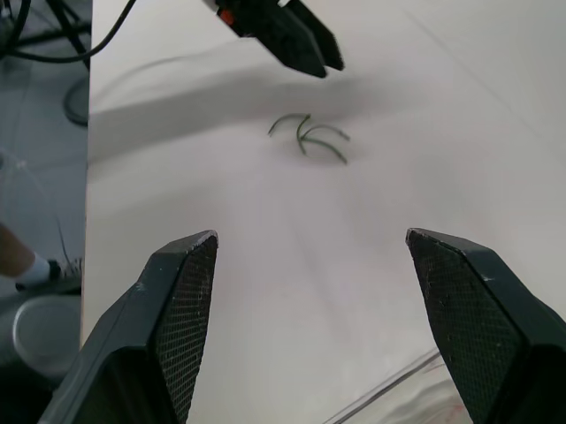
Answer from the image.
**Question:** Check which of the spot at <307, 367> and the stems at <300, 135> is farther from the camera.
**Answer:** stems at <300, 135>

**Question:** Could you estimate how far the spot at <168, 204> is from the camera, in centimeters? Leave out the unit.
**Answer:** 27.9

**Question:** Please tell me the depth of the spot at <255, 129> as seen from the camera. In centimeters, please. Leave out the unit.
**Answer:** 32.2

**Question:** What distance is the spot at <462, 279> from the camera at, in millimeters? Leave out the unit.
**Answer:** 73

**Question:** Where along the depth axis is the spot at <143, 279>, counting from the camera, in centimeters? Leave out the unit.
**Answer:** 6.8

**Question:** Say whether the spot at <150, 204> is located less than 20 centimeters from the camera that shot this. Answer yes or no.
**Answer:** No

